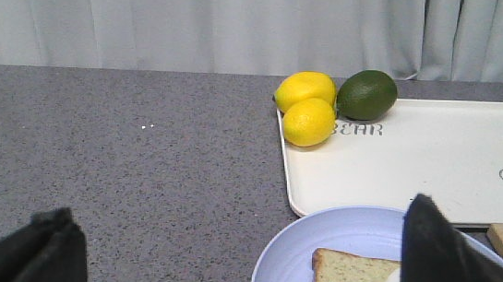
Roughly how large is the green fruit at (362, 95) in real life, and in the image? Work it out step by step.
Actual size ≈ 7.9 cm
Opposite edges: (337, 95), (397, 95)
Size in the image = 397 - 337 = 60 px
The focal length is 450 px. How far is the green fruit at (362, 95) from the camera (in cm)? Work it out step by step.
Depth = focal length · actual size / size in the image = 450 · 7.9 / 60 = 59.2 cm
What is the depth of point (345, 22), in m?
0.71
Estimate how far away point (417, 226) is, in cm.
9.5
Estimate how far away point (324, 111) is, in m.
0.55
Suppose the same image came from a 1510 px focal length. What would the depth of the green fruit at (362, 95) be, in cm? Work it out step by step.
Depth = focal length · actual size / size in the image = 1510 · 7.9 / 60 = 198.8 cm
